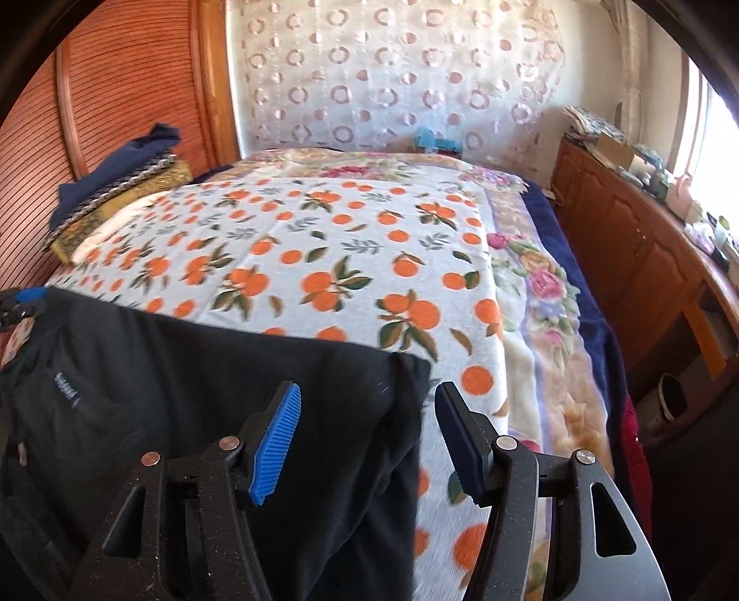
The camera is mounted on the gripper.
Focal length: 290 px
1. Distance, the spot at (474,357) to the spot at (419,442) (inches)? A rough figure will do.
That's roughly 3 in.
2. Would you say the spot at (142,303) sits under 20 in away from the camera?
yep
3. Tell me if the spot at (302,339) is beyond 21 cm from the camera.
nope
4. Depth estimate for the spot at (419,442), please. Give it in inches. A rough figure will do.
Approximately 5 in.
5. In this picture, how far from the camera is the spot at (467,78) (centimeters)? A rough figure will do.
Its depth is about 128 cm.
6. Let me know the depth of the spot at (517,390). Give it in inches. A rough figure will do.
17 in.
